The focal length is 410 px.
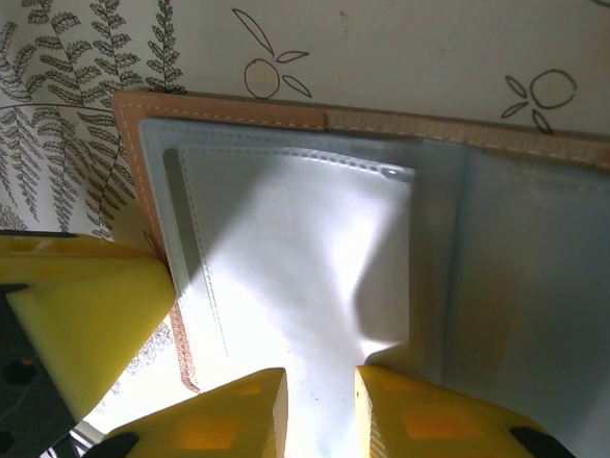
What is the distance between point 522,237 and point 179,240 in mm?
82

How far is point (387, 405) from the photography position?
0.070m

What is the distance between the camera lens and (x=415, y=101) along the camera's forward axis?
6.9 cm

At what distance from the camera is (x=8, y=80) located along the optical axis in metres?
0.128

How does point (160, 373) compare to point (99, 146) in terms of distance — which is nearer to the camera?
point (99, 146)

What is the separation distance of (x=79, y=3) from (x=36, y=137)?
0.177 feet

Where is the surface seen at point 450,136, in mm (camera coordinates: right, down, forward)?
(25, -16, 68)

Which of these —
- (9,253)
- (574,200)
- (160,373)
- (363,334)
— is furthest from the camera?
(160,373)

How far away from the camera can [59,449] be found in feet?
0.907

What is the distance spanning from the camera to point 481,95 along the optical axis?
6.4cm

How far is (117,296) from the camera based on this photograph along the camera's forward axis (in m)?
0.105

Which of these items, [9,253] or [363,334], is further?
[9,253]

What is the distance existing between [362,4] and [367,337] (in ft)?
0.215

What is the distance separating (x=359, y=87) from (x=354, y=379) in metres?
0.067

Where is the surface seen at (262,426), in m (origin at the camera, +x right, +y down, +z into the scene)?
(-0.007, 0.032, 0.065)

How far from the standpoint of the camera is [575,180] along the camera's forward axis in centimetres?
6.1

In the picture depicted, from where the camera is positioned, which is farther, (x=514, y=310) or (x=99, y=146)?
(x=99, y=146)

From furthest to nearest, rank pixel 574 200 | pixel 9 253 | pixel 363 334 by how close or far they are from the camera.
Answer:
pixel 9 253
pixel 363 334
pixel 574 200

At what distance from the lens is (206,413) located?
7.1cm

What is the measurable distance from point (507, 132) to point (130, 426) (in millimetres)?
78

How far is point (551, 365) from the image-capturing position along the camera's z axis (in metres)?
0.075

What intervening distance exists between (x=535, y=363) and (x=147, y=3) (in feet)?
0.360

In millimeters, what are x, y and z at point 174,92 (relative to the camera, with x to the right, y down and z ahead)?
(-31, -32, 96)
